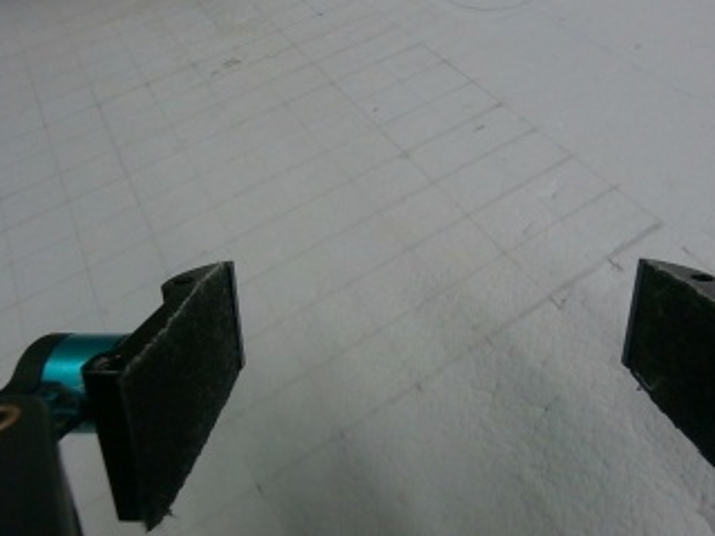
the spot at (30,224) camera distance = 19.1 centimetres
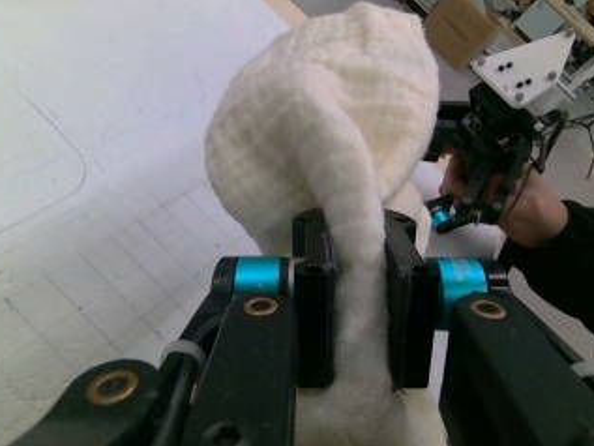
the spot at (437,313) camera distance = 7.7 centimetres
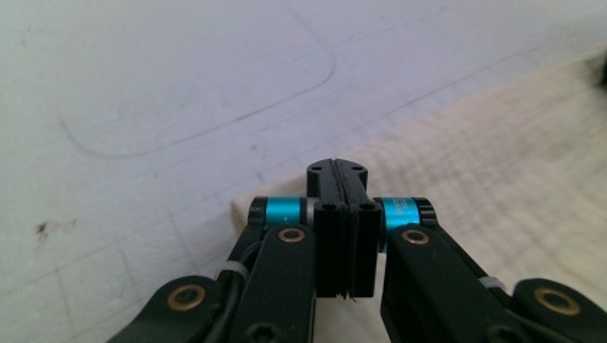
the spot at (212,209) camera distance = 12.7 centimetres
